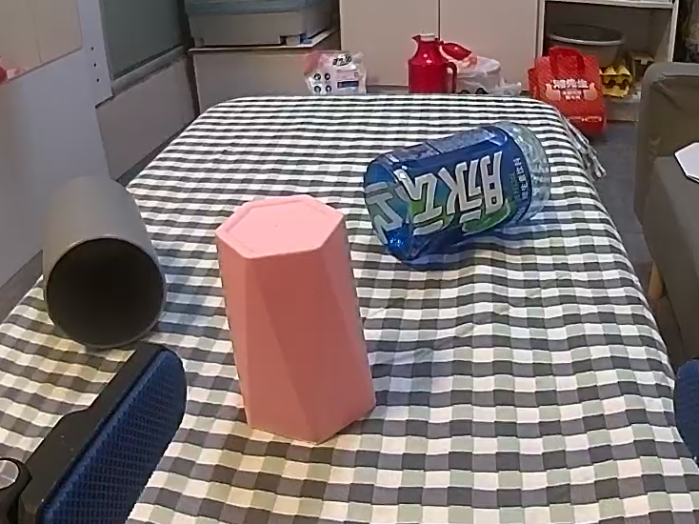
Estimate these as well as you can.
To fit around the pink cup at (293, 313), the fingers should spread 2.2 inches.
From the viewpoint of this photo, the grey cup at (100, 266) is 13.2 inches away.
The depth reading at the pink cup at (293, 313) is 8.7 inches.
